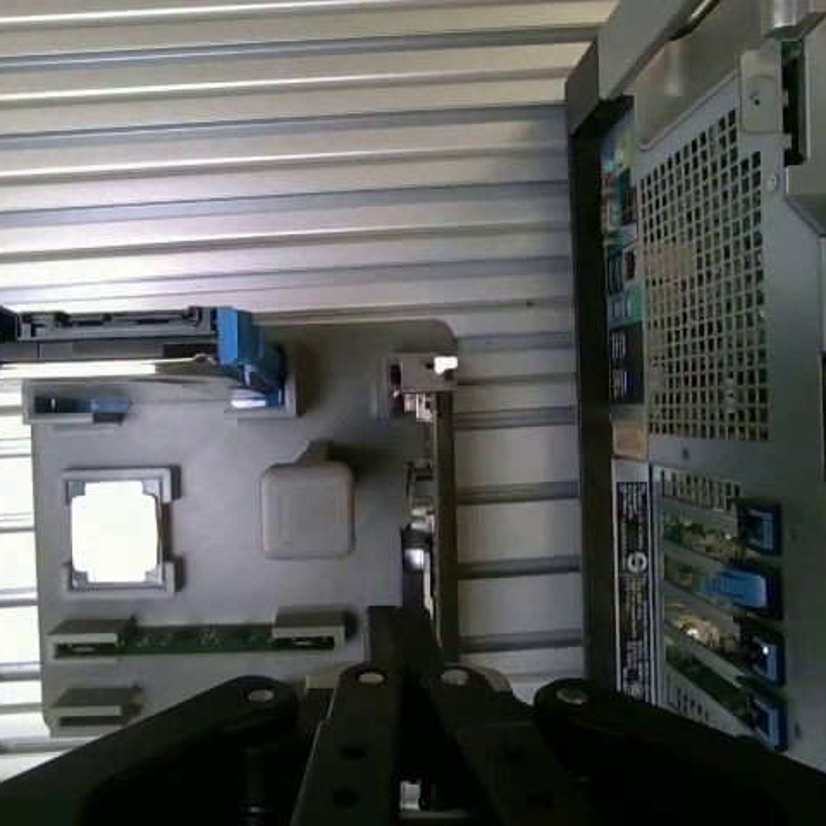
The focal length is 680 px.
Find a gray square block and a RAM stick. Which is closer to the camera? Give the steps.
Gray square block: at (307, 510), depth ≈ 20.9 cm
RAM stick: at (202, 635), depth ≈ 33.9 cm
Compare the depths: 20.9 < 33.9
Closer: gray square block
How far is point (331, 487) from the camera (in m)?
0.209
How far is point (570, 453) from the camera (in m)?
0.355
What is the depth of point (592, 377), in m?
0.336
